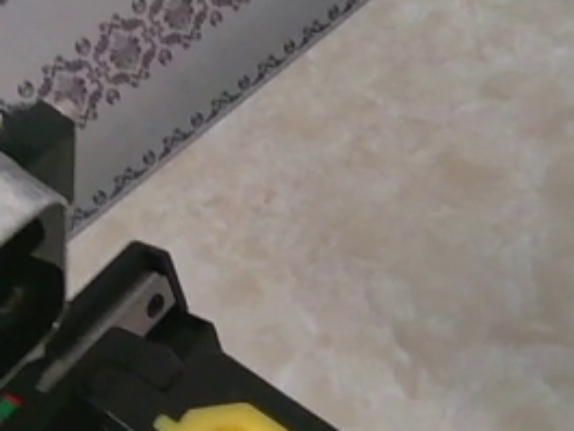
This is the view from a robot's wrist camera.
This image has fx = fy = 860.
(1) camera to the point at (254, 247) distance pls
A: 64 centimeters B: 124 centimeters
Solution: A
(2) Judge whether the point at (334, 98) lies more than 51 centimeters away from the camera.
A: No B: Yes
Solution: B
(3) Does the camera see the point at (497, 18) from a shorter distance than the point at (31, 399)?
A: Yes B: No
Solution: B
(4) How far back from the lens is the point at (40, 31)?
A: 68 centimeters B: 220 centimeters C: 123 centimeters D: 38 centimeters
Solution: A
